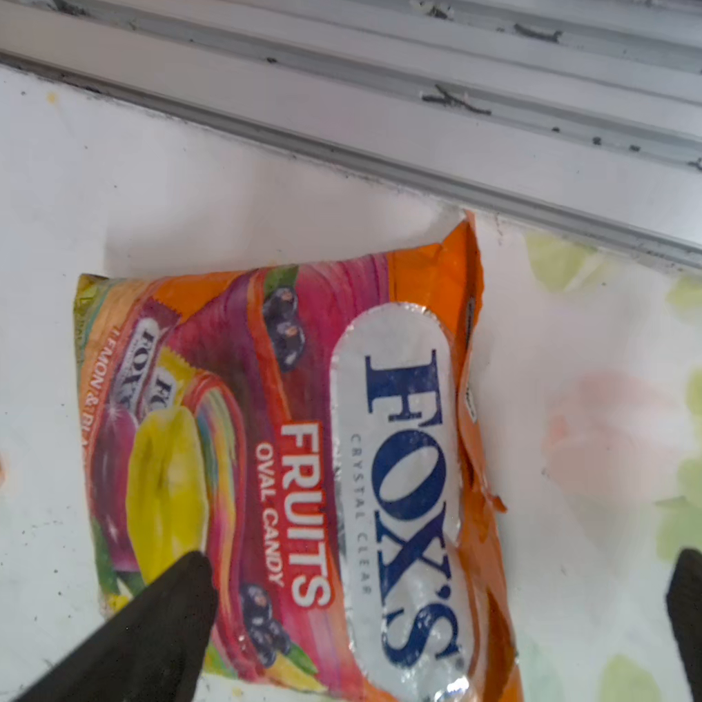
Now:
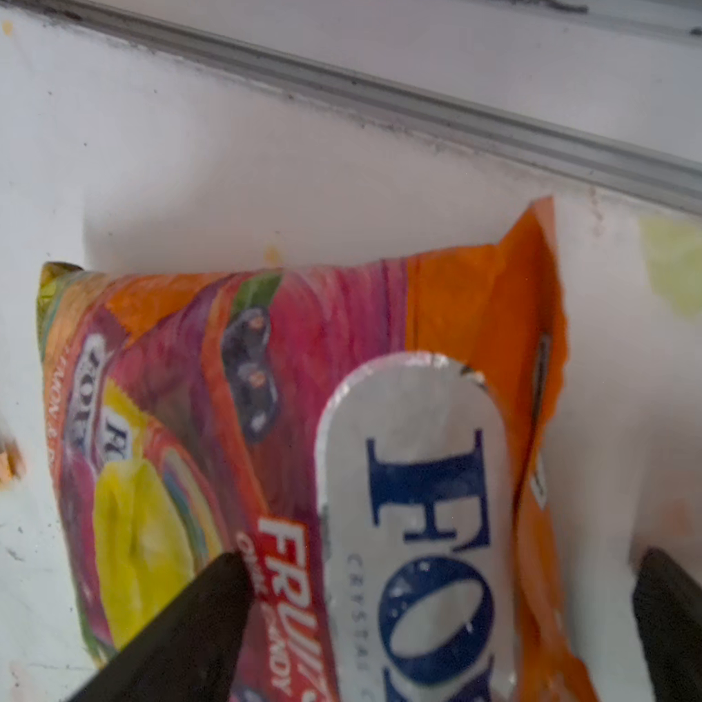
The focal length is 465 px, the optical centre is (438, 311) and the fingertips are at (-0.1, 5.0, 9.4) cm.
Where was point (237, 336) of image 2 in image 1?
[273, 306]
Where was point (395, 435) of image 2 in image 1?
[384, 353]
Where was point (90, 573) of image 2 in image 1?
[117, 512]
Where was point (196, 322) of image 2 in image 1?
[238, 300]
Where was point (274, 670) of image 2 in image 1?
[270, 568]
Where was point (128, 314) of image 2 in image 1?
[175, 301]
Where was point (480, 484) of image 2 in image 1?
[436, 383]
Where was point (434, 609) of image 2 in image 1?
[408, 467]
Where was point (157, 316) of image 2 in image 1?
[202, 300]
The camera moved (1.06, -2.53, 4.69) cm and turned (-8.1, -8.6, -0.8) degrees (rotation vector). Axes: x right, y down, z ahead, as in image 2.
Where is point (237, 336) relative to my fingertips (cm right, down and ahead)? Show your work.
Match in image 1: (273, 306)
Lens distortion: small
Without the rotation = (273, 306) rotated by (8.1, 8.6, 0.8) degrees = (347, 239)
Disparity in x = 347 − 237 = 110 px
Pixels from centre = 347 − 438 = -91 px
Depth = (focal length × move right − pixels from centre × move ahead) ÷ disparity = (465 × 1.06 − (-91) × 4.69) ÷ 110 = (492.9 − (-426.79)) ÷ 110 = 919.69 ÷ 110 = 8.4 cm
Right of the camera = (x − centre x) × depth ÷ focal length = (237 − 438) × 8.4 ÷ 465 = -3.6 cm
Down from the camera = (y − centre y) × depth ÷ focal length = (336 − 311) × 8.4 ÷ 465 = 0.5 cm
Offset = (right, down, depth) − fingertips = (-3.6, 0.5, 8.4) − (-0.1, 5.0, 9.4) = (-3.5, -4.5, -1.0) cm
Between the fingers? no
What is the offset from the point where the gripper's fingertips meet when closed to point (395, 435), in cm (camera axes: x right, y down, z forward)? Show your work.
Match in image 1: (384, 353)
Lens distortion: small
Without the rotation = (384, 353) rotated by (8.1, 8.6, 0.8) degrees = (454, 287)
Disparity in y = 287 − 435 = -148 px
Pixels from centre = 287 − 311 = -24 px
Depth = (focal length × move down − pixels from centre × move ahead) ÷ disparity = (465 × (-2.53) − (-24) × 4.69) ÷ (-148) = (-1176.45 − (-112.56)) ÷ (-148) = -1063.89 ÷ (-148) = 7.2 cm
Right of the camera = (x − centre x) × depth ÷ focal length = (395 − 438) × 7.2 ÷ 465 = -0.7 cm
Down from the camera = (y − centre y) × depth ÷ focal length = (435 − 311) × 7.2 ÷ 465 = 1.9 cm
Offset = (right, down, depth) − fingertips = (-0.7, 1.9, 7.2) − (-0.1, 5.0, 9.4) = (-0.6, -3.1, -2.2) cm
Between the fingers? no
